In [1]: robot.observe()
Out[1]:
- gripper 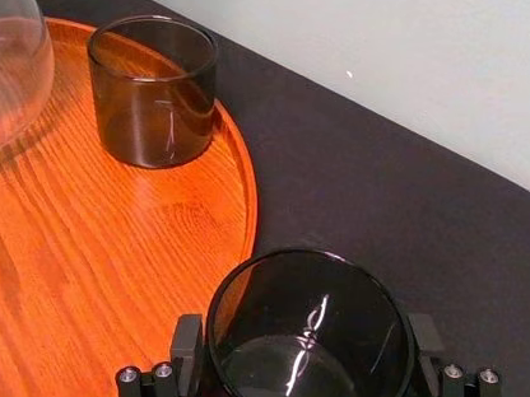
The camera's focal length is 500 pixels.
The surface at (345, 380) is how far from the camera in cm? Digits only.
19.0
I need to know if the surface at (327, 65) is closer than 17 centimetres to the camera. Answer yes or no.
no
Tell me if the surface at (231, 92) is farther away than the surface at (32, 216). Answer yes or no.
yes
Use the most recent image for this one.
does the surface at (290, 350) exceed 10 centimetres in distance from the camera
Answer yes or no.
yes
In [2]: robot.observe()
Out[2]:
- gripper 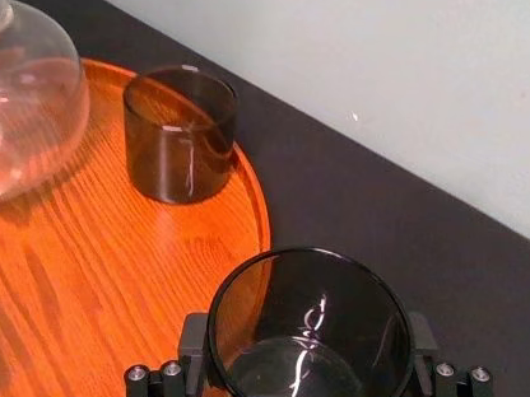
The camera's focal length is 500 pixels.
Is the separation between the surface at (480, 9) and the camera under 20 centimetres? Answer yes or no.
no
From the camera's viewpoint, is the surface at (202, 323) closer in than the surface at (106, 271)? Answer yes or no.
yes
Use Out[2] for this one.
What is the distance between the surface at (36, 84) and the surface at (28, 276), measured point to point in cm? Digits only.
10.0
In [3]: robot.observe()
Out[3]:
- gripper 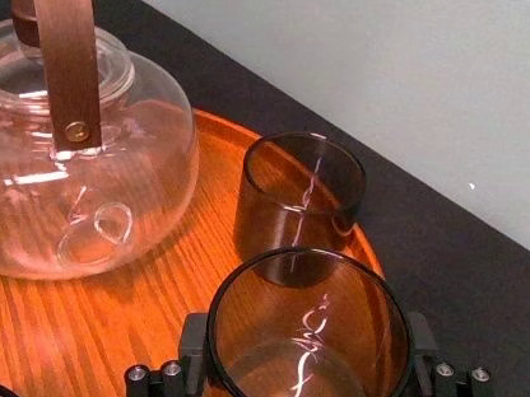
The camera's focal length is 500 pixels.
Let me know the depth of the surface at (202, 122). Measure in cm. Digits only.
36.3
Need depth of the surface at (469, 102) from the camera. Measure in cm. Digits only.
32.6
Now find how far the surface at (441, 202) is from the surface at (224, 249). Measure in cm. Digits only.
16.3
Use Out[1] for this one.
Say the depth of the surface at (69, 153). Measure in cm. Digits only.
28.0
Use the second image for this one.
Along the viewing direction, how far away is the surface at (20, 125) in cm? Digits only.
26.1
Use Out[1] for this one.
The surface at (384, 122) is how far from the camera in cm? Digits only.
34.1
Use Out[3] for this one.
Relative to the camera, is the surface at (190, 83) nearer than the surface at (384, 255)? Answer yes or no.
no
